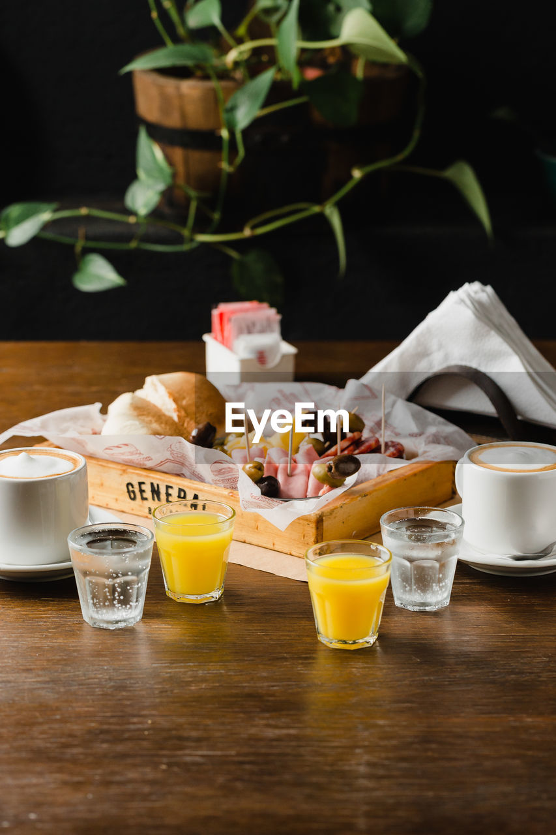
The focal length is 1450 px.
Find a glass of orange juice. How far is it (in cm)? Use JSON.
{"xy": [347, 590], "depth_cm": 90.7}
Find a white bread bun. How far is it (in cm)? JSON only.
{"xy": [186, 399], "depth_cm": 119.7}
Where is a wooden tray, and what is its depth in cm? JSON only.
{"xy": [259, 530], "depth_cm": 104.7}
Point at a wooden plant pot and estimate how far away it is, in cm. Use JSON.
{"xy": [183, 125], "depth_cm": 192.3}
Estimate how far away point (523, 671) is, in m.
0.89
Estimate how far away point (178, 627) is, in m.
0.94
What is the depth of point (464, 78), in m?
2.29
